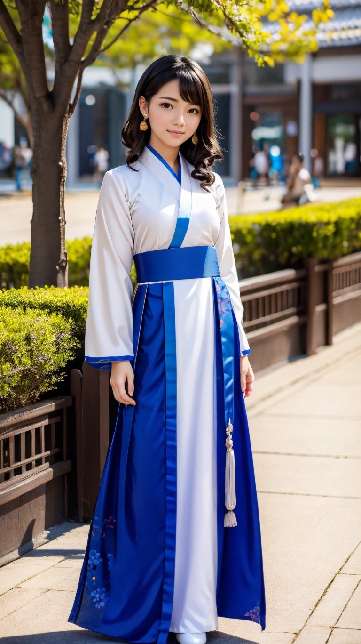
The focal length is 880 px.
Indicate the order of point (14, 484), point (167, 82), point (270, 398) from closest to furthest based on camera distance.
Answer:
point (167, 82)
point (14, 484)
point (270, 398)

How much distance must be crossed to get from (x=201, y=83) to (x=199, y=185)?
0.35 metres

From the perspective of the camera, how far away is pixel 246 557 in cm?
310

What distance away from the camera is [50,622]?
325 centimetres

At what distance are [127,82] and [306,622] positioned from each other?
36.6m

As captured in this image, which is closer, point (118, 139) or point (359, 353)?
point (359, 353)

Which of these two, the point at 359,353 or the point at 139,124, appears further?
the point at 359,353

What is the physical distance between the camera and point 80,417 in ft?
13.8

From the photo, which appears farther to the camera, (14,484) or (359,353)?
(359,353)

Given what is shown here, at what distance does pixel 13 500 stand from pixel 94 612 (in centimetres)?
89

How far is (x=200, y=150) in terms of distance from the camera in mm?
3229

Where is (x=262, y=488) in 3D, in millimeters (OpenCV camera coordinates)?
(452, 917, 4863)

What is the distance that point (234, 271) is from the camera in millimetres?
3283

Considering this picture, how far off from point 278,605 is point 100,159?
33.2 m

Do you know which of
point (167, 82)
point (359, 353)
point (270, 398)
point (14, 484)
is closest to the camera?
point (167, 82)

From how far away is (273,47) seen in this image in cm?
746

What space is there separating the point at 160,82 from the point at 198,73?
145mm

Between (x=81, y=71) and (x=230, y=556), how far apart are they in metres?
3.17

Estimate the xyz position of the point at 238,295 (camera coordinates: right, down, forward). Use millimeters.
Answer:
(212, -98, 3248)

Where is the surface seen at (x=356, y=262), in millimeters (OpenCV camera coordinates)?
(1917, -647, 9617)

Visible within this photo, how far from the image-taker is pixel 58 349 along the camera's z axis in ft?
13.2

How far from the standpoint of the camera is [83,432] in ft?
13.8

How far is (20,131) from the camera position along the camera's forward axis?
39969 millimetres
